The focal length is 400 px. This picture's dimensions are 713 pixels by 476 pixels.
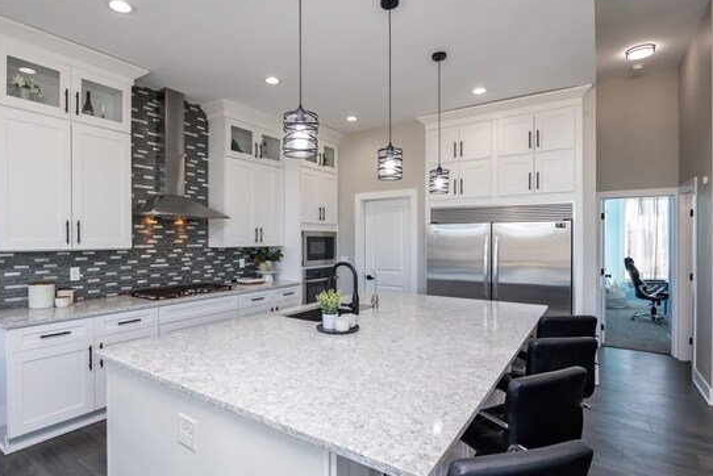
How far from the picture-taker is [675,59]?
4467 millimetres

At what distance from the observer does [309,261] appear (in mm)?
5076

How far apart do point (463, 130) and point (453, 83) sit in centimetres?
95

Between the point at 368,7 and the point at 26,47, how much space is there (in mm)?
2419

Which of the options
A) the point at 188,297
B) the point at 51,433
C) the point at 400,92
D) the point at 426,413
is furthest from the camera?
the point at 400,92

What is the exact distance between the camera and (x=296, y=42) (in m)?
3.04

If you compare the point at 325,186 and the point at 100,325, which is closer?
the point at 100,325

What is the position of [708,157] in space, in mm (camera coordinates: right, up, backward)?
(2970, 678, -3511)

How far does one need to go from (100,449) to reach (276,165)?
3.36 m

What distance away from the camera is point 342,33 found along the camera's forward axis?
2.90 metres

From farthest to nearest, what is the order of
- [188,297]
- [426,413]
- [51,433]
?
[188,297] > [51,433] > [426,413]

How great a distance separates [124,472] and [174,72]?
10.3ft

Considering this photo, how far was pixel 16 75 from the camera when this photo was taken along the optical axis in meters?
2.74

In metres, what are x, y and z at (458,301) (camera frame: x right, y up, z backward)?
(0.84, -0.54, -3.31)

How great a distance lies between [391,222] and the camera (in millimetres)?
5357

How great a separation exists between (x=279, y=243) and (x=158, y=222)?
4.71 feet

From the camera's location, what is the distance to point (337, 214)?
5.69 meters

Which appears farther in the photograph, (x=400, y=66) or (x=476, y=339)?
(x=400, y=66)

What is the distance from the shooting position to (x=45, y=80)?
2889mm

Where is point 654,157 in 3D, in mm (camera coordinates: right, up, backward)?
(3436, 926, -4769)

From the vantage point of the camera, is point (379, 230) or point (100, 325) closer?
point (100, 325)

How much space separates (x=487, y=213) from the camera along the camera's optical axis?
180 inches

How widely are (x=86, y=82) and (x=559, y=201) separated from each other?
4.50 meters
